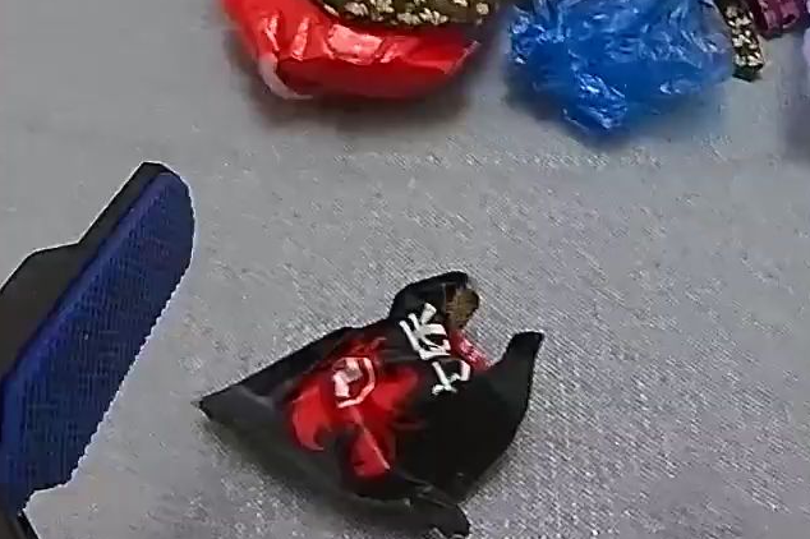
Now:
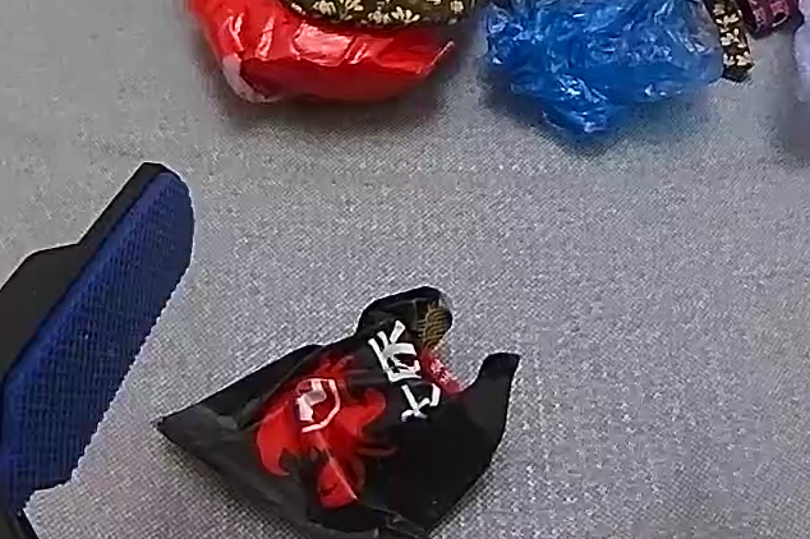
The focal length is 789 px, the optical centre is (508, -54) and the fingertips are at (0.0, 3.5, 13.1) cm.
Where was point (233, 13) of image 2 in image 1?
[267, 14]
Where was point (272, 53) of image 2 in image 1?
[307, 52]
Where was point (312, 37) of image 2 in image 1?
[345, 37]
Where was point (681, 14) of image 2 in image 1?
[695, 16]
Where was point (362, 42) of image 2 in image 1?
[392, 42]
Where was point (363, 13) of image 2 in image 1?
[393, 14]
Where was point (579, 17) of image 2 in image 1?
[598, 18]
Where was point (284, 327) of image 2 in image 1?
[317, 312]
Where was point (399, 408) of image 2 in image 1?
[430, 383]
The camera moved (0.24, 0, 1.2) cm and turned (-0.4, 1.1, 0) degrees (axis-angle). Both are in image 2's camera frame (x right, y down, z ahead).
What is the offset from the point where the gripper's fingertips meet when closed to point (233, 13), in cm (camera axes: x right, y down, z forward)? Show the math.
Match in image 1: (267, 14)
Lens distortion: too large to triangulate
Depth by eye: about 21.8 cm
Right of the camera: about -8.0 cm
Down from the camera: about 1.9 cm
From the fingertips = (right, down, depth) - fingertips = (-8.0, 1.9, 21.8) - (0.0, 3.5, 13.1) = (-8.0, -1.6, 8.7) cm
Is that point where the fingertips would close? no
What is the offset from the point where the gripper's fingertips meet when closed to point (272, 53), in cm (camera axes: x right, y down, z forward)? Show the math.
Match in image 1: (307, 52)
Lens distortion: too large to triangulate
Depth by eye: about 20.8 cm
Right of the camera: about -6.5 cm
Down from the camera: about 2.9 cm
From the fingertips = (right, down, depth) - fingertips = (-6.5, 2.9, 20.8) - (0.0, 3.5, 13.1) = (-6.5, -0.6, 7.7) cm
Is that point where the fingertips would close? no
